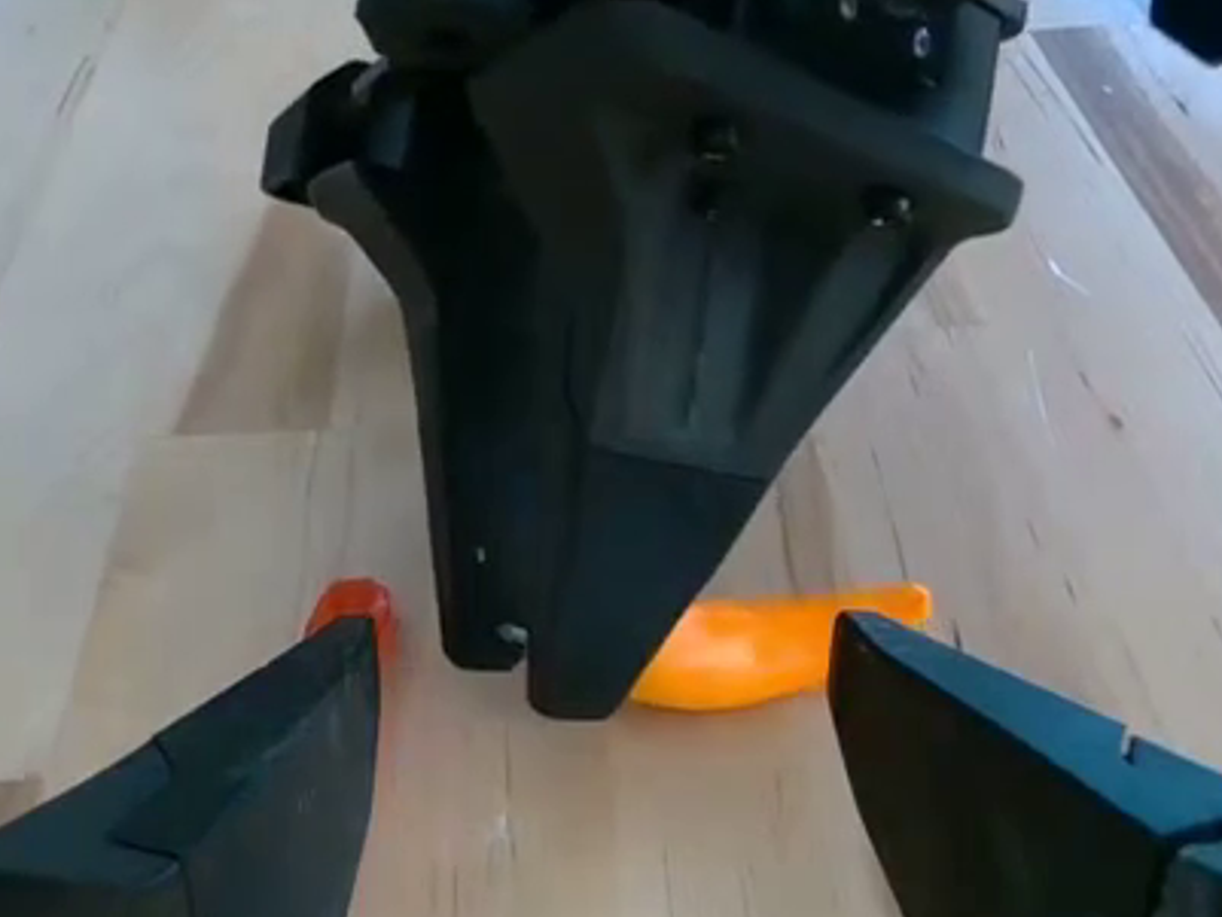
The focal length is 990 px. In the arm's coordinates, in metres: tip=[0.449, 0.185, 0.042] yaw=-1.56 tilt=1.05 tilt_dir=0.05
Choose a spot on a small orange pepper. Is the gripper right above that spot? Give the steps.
Small orange pepper: at (745, 650)
Where the gripper would land: (625, 815)
Gap right in the image ≈ 0.019 m
Gap up in the image ≈ 0.022 m
Image right, in the arm's axes = (cos(yaw), sin(yaw)) = (cos(-1.56), sin(-1.56)) = (0.011, -1.000)
Image up, in the arm's axes = (-sin(yaw), cos(yaw)) = (1.000, 0.011)
Move = gap right × image right + gap up × image up = 0.019 × (0.011, -1.000) + 0.022 × (1.000, 0.011) = (0.022, -0.019) m
Goal = tip + move = (0.449, 0.185) + (0.022, -0.019) = (0.471, 0.166) m
Length of the move = √(0.022² + (-0.019)²) = 0.029 m
Lined up (within 0.02 m)? 0.029 ≥ 0.02, so no
